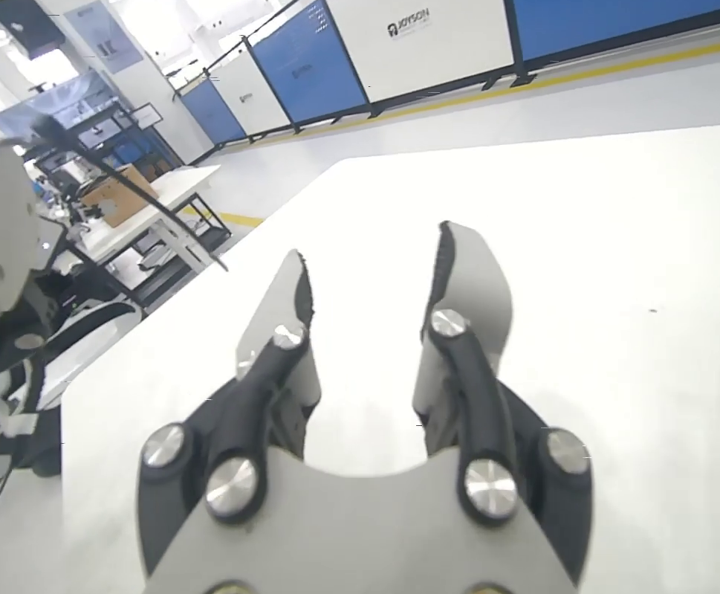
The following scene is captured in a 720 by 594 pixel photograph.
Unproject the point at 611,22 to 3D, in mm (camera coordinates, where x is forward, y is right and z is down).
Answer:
(1527, 1324, -1435)

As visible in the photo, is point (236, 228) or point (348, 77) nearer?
point (236, 228)

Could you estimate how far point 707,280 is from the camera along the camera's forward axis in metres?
0.20

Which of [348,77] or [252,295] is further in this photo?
[348,77]

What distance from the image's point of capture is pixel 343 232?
438mm

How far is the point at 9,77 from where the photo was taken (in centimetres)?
378.3

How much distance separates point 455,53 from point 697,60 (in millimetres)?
1271

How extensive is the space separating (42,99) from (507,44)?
4.29 m

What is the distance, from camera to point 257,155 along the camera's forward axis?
10.787ft

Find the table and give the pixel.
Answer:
[637,218]

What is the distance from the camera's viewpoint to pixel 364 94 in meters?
2.66

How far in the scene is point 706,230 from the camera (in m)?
0.21

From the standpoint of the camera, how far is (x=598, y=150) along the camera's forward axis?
1.031 feet

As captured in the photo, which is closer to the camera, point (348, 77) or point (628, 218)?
point (628, 218)

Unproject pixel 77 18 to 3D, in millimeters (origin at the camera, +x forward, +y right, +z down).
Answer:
(3348, -3024, -2994)

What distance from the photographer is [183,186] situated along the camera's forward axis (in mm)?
1356

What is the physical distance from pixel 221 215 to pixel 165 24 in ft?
12.73

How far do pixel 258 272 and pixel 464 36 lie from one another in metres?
2.33
